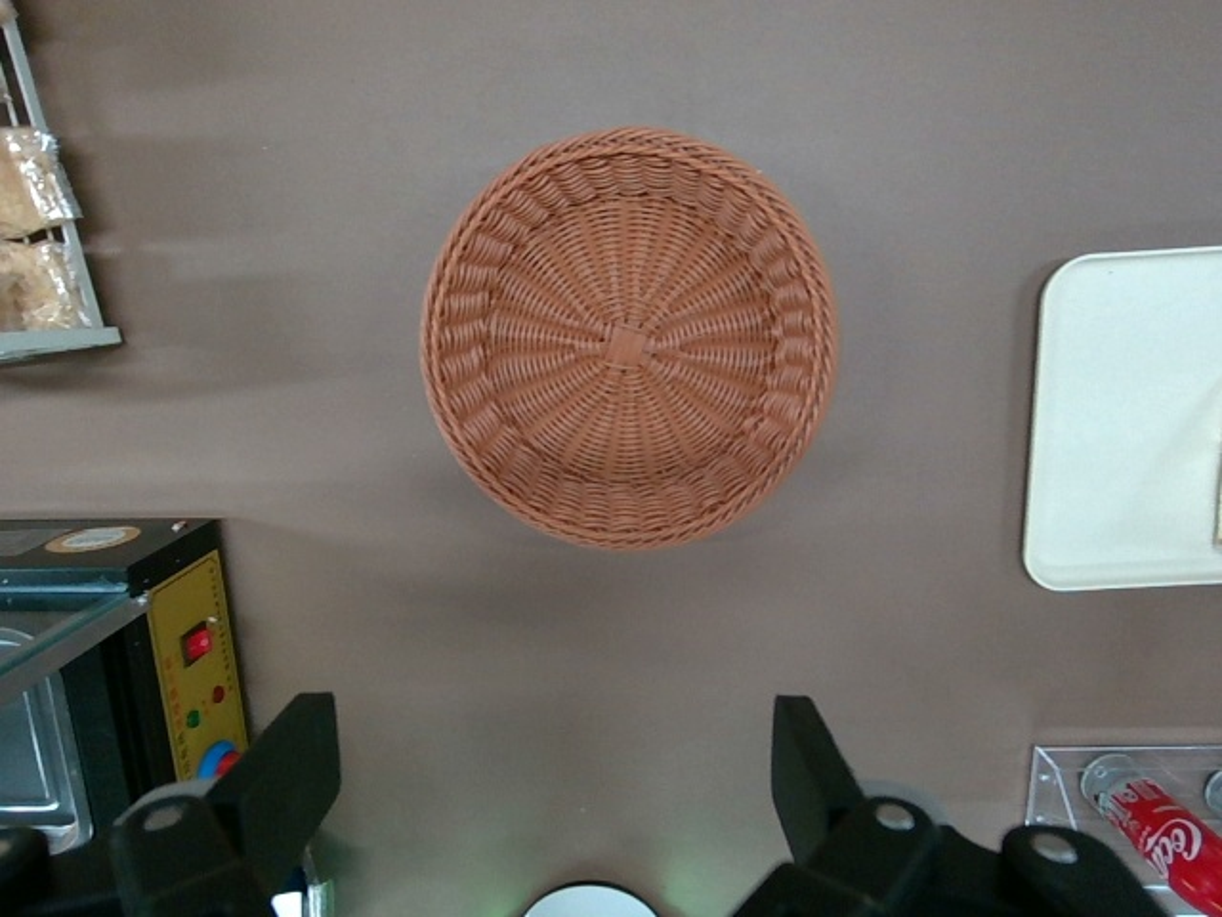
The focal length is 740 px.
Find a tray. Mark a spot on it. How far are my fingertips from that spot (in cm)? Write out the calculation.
Where the fingertips would meet: pixel (561, 706), depth ≈ 16.3 cm
Tray: pixel (1125, 423), depth ≈ 57.5 cm
Forward = object depth - fingertip depth = 57.5 - 16.3 = 41.2 cm
Right of the fingertips ≈ 41.0 cm
Down from the fingertips ≈ -8.8 cm
Total distance = √(forward² + right² + down²) = √(41.2² + 41.0² + (-8.8)²) = 58.8 cm
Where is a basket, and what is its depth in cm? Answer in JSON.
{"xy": [631, 339], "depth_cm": 56.1}
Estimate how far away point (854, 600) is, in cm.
61.9
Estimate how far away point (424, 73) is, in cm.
53.5
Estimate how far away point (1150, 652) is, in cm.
62.1
